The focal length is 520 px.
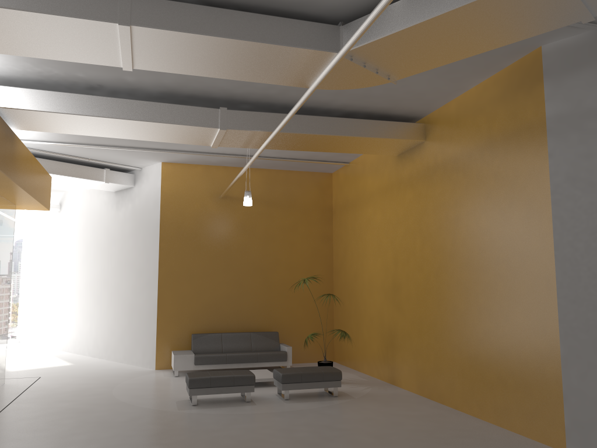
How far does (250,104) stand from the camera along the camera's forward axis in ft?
25.8

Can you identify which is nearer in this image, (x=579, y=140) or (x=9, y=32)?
(x=9, y=32)

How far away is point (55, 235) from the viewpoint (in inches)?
600

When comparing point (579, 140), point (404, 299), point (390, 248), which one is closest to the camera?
point (579, 140)

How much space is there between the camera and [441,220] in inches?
310

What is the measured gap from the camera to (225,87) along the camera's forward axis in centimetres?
722

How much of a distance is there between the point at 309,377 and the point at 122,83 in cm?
513

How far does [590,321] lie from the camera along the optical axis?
212 inches

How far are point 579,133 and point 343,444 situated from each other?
4.29 meters

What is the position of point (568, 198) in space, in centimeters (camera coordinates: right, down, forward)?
(294, -28, 563)

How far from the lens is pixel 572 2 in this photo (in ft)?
14.1

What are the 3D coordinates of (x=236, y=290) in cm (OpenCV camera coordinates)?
(-140, 149, 1163)

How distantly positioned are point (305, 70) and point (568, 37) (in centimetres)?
296

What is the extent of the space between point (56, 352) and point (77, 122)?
8.95 meters

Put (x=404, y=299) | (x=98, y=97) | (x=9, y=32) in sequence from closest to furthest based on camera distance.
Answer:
(x=9, y=32) < (x=98, y=97) < (x=404, y=299)

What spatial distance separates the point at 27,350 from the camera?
1432 centimetres

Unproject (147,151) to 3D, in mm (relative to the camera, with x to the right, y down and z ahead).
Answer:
(-3099, -1481, 10631)

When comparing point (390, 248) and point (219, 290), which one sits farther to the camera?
point (219, 290)

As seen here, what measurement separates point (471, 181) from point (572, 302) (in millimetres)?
2264

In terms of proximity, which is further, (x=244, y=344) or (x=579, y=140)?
(x=244, y=344)

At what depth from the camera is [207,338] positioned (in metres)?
10.9

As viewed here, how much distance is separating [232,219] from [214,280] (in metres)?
1.44

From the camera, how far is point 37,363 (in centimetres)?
1190
